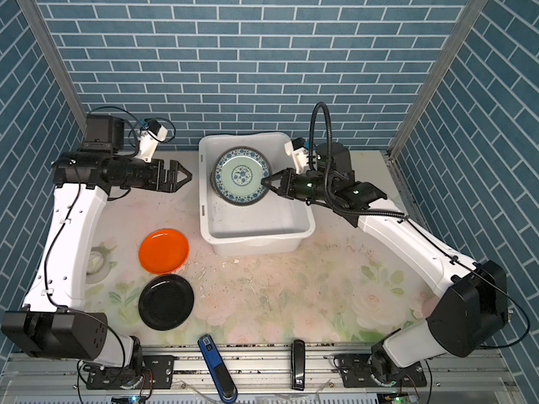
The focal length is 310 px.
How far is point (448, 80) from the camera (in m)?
0.98
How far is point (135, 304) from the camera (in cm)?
85.6
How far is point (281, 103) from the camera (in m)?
1.10
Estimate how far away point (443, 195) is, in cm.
98.5
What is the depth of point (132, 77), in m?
1.02
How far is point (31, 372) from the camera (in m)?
0.76
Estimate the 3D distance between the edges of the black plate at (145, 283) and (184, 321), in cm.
15.4
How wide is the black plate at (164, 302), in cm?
14.8
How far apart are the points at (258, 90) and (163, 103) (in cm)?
33.8
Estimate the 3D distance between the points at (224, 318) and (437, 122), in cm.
90.9
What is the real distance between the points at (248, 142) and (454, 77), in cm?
66.4
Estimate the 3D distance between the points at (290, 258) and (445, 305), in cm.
52.9
